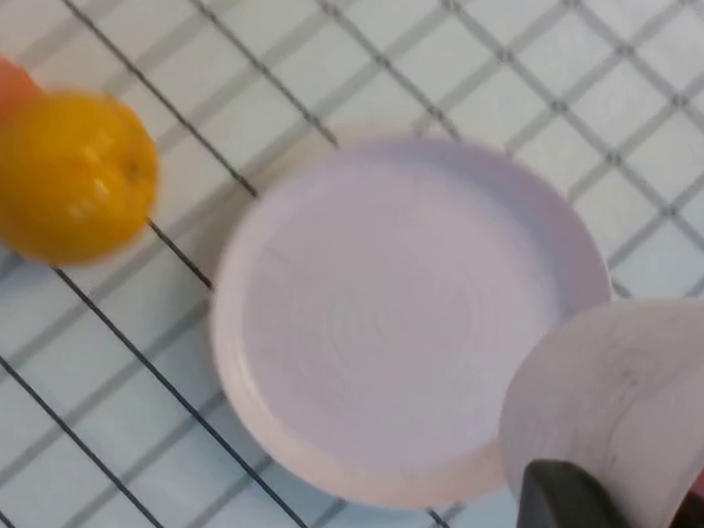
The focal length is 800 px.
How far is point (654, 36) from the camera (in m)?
0.41
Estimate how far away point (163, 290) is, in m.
0.39
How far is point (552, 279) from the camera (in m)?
0.39
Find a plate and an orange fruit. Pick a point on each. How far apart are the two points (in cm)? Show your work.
Plate: at (393, 279), depth ≈ 38.7 cm
Orange fruit: at (61, 183), depth ≈ 31.5 cm
Offset in the image plane ≈ 14.3 cm
Depth offset = 38.7 − 31.5 = 7.2 cm
Total distance = √(offset in the image plane² + depth offset²) = √(14.3² + 7.2²) = 16.0 cm
